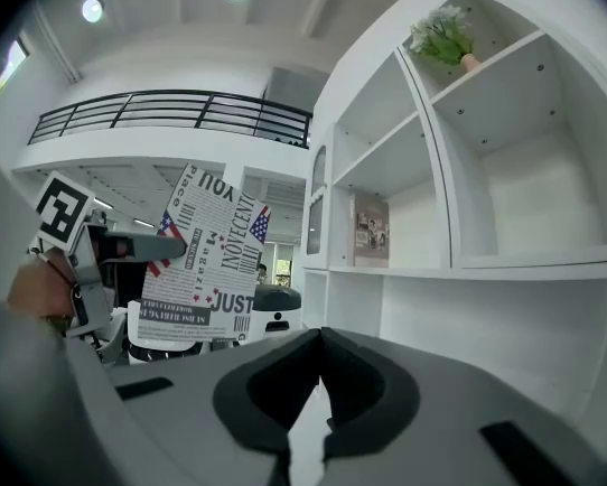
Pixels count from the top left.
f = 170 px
1. Guess how far the book at (201, 258) is from the lens.
Around 230 millimetres.
2. How far would I have to move to get from pixel (301, 115) to the book at (201, 258) in a straight line?
The distance is about 2926 millimetres.
3. Pixel (234, 141) is it farther from camera than pixel (425, 162)? Yes or no?
yes
